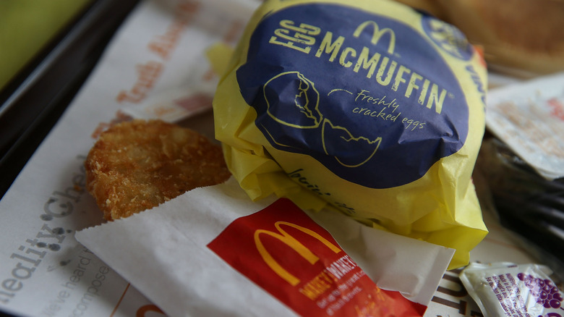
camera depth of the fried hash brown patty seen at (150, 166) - 25.8 centimeters
